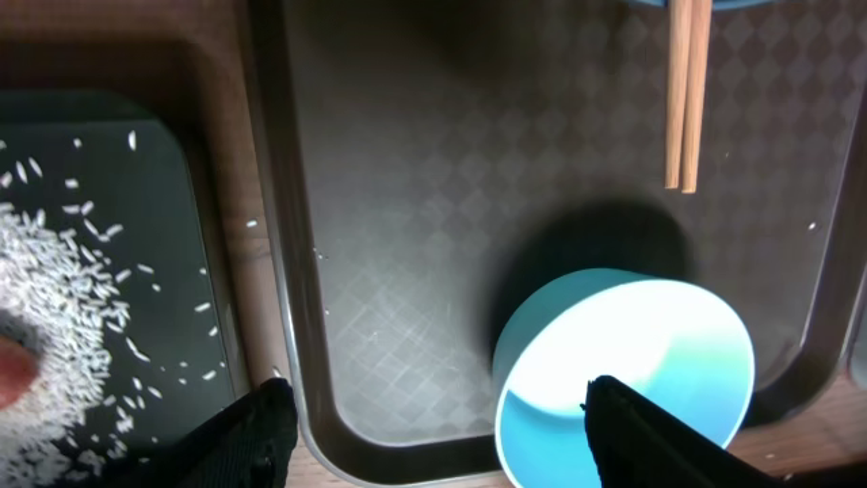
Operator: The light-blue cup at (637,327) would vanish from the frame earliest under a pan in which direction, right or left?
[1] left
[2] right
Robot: [1]
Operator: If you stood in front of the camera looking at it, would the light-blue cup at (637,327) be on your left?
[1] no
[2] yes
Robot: [2]
